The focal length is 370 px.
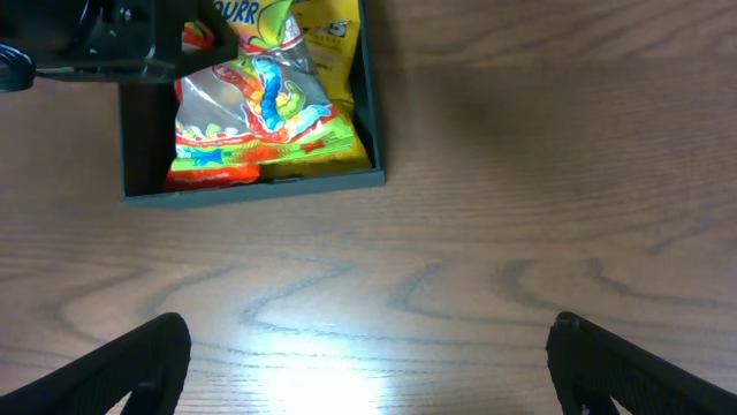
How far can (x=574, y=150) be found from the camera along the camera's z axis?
33.3cm

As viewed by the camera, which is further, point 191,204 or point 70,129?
point 70,129

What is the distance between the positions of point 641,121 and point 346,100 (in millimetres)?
265

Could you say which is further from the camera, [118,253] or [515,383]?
[118,253]

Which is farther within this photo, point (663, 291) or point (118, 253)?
point (118, 253)

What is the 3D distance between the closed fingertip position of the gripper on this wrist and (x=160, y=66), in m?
0.129

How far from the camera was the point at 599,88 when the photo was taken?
33.6cm

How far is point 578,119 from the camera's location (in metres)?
0.335

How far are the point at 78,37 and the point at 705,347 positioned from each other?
0.469m

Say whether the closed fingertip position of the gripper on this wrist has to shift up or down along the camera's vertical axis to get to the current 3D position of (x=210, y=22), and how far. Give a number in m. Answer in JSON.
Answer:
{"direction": "up", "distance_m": 0.138}

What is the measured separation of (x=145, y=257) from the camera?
352 millimetres

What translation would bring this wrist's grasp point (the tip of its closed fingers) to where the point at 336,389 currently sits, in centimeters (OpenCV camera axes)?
(-2.5, 12.8, 23.6)

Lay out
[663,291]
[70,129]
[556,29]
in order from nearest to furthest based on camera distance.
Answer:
[663,291]
[556,29]
[70,129]

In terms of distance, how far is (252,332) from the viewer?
1.116ft

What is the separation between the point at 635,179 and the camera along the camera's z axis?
0.328m

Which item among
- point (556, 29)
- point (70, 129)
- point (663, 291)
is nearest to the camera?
point (663, 291)

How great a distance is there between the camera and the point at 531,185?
1.094ft

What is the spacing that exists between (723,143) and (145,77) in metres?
0.442

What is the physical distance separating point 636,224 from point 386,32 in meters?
0.284

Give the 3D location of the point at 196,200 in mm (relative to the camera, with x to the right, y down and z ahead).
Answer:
(-138, -5, 304)

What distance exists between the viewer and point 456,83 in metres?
0.345

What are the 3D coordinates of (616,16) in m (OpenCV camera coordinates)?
(0.231, -0.174, 0.340)

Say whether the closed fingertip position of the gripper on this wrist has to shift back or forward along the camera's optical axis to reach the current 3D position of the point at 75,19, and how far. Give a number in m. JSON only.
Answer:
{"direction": "forward", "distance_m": 0.040}

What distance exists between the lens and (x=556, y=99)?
33.8 centimetres

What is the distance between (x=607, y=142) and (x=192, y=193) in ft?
1.153

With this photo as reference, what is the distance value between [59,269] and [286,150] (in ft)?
0.875

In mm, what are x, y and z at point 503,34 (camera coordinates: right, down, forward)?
(129, -160, 346)
